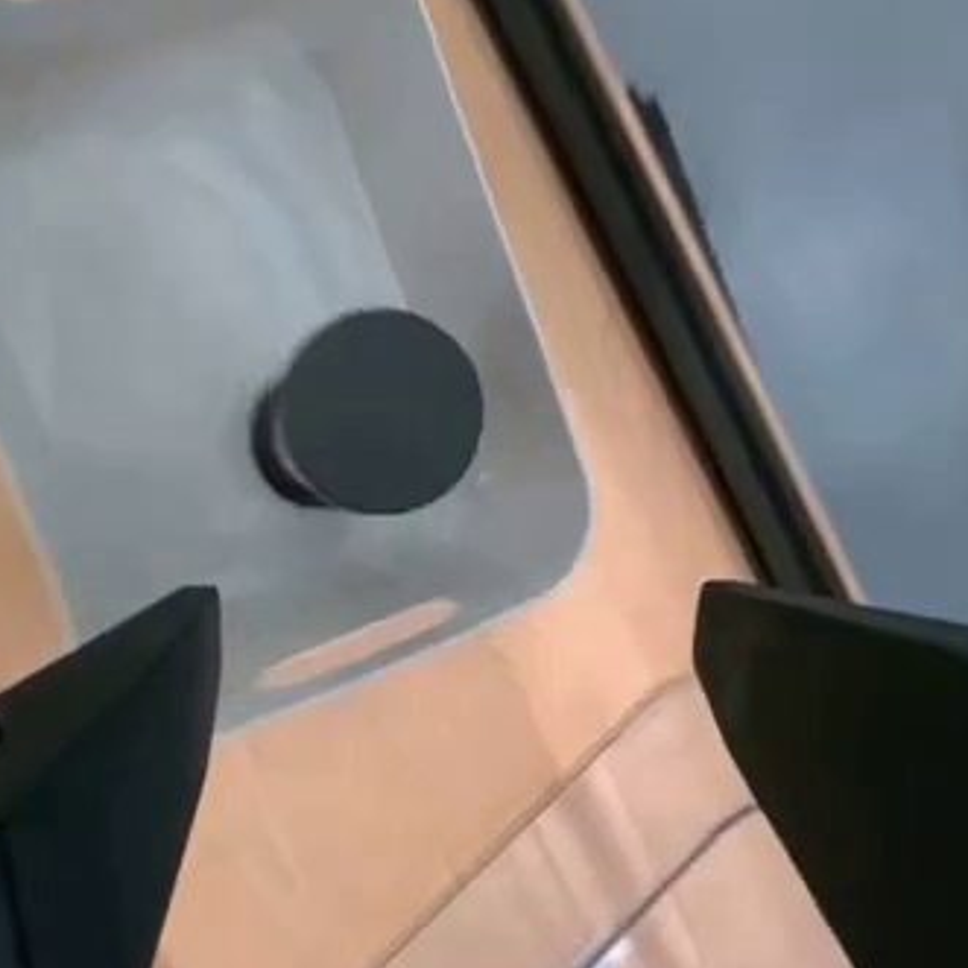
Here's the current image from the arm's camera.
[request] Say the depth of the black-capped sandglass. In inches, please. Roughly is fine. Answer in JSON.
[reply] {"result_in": 8}
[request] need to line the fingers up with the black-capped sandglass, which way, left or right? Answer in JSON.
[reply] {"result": "left"}
